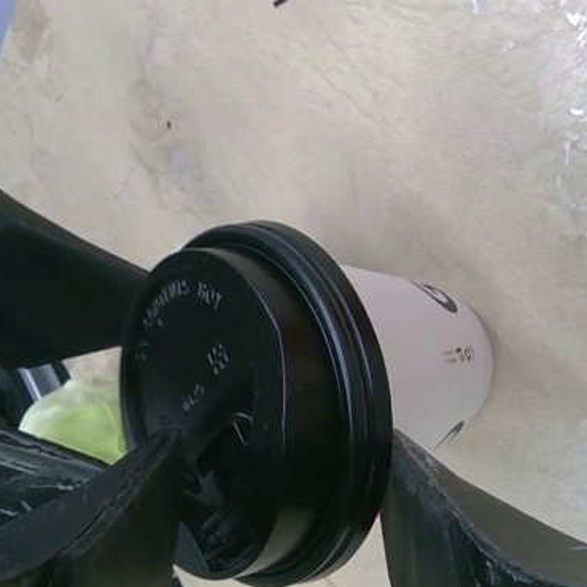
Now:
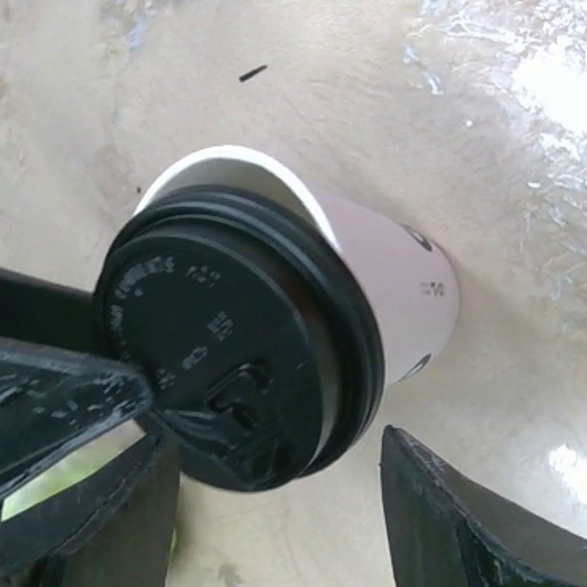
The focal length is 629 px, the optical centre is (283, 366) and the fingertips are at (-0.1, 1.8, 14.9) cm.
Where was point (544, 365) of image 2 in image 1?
[575, 311]
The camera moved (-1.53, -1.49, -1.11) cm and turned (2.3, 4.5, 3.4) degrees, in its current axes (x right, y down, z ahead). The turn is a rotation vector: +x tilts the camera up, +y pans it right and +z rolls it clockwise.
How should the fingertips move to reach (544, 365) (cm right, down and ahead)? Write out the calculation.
In image 1: (575, 311)
Lens distortion: small
With the camera's turn undone = (575, 311) rotated by (-2.3, -4.5, -3.4) degrees = (513, 323)
Shift in y = 323 - 365 = -42 px
Pixels from centre = 323 - 366 = -43 px
Depth = (focal length · move down - pixels from centre · move ahead) / shift = (629 · (-1.49) - (-43) · (-1.11)) / (-42) = (-937.21 - 47.73) / (-42) = -984.94 / (-42) = 23.5 cm
Right of the camera ≈ 9.9 cm
Down from the camera ≈ 0.0 cm
Offset = (right, down, depth) - fingertips = (9.9, 0.0, 23.5) - (-0.1, 1.8, 14.9) = (10.0, -1.8, 8.6) cm
Between the fingers? no
